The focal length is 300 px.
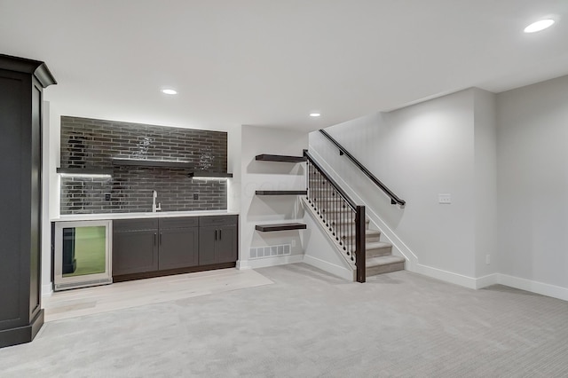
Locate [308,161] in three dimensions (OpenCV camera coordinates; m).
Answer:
(0.46, -0.53, 5.71)

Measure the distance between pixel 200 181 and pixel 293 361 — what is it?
3.96 metres

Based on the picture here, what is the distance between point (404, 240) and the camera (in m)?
4.86

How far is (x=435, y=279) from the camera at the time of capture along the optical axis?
170 inches

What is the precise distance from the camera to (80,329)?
2838mm

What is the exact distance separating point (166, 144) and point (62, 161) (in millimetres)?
1529

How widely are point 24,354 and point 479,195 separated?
5004 mm

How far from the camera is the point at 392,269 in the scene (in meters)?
4.71

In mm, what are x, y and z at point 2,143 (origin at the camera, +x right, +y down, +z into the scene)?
(-2386, -387, 2572)

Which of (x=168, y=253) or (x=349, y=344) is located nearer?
(x=349, y=344)

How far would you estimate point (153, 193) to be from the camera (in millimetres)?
5160

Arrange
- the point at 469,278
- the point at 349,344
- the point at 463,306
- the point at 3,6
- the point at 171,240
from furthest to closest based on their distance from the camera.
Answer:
the point at 171,240, the point at 469,278, the point at 463,306, the point at 349,344, the point at 3,6

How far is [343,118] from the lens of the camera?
485cm

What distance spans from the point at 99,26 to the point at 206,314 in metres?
2.70

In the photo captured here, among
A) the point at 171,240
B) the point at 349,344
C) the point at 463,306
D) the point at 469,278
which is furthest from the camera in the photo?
the point at 171,240

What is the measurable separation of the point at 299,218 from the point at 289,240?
449 mm

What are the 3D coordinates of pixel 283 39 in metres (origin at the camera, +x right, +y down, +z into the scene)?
(0.00, -1.15, 2.34)

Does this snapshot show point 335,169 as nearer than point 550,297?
No

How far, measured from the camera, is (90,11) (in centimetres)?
196

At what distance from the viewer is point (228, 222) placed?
5137mm

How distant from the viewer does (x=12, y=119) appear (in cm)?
260

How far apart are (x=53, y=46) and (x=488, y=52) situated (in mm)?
3625
